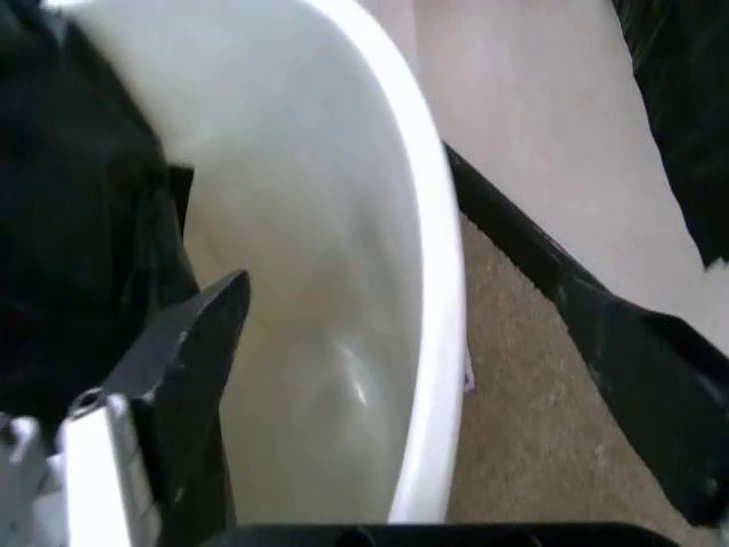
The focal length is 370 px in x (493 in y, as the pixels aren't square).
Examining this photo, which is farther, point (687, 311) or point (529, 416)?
point (529, 416)

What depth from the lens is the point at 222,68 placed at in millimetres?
171

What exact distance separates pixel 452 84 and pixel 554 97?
0.10 m

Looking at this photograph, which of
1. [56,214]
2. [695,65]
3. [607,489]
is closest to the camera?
[695,65]

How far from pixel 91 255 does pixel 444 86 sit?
28.8 centimetres

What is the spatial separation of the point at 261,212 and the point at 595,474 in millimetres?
302

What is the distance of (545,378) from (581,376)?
0.03 metres

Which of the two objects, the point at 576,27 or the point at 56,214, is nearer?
the point at 56,214

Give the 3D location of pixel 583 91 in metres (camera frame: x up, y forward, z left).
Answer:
(0.085, 0.227, -0.139)

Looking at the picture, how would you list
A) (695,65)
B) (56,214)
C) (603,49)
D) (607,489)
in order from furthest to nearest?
1. (607,489)
2. (603,49)
3. (56,214)
4. (695,65)

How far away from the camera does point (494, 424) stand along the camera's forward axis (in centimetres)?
32.7

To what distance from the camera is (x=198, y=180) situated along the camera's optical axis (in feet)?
0.65

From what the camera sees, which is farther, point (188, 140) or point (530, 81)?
point (530, 81)

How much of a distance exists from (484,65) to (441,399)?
26.3cm

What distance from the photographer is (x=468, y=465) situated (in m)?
0.32

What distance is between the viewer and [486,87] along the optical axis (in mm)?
294

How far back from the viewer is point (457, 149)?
370 millimetres

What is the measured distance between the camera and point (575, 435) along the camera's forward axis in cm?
31.1

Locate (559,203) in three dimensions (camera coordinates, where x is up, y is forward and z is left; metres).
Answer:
(0.042, 0.291, -0.159)

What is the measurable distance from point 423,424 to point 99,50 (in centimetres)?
19.2

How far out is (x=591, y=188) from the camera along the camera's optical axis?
258mm

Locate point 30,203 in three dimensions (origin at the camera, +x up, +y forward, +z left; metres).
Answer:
(0.022, 0.151, 0.135)

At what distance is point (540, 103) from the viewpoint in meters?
0.26
